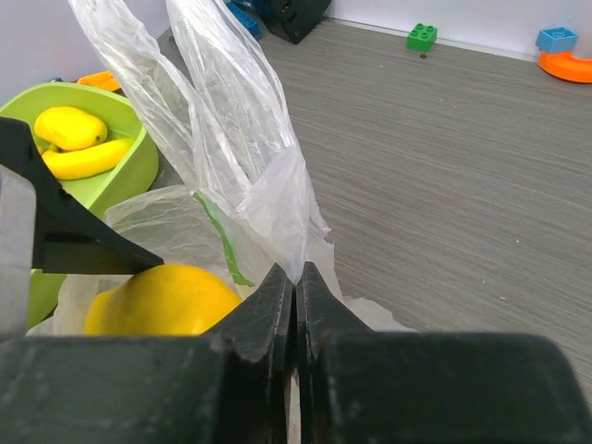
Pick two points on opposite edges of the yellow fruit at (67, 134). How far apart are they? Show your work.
Physical size: about 6.1 cm
Endpoints: (61, 148), (80, 110)
Apparent size = sqrt((80 - 61)^2 + (148 - 110)^2) = 42 px
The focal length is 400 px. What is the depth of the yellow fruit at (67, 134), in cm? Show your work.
Depth = focal length * physical size / apparent size = 400 * 6.1 / 42 = 58.1 cm
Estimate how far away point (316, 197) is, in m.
0.477
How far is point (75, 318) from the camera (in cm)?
22.2
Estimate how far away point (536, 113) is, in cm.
47.8
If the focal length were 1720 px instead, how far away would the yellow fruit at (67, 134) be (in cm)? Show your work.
Depth = focal length * physical size / apparent size = 1720 * 6.1 / 42 = 249.8 cm
